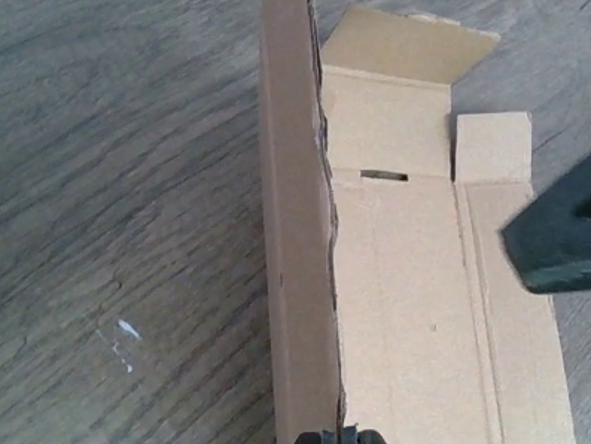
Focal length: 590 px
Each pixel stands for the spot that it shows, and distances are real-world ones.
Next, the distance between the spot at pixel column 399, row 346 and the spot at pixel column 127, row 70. approximately 19 centimeters
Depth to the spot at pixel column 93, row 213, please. approximately 28 centimeters
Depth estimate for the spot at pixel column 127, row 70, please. approximately 30 centimeters
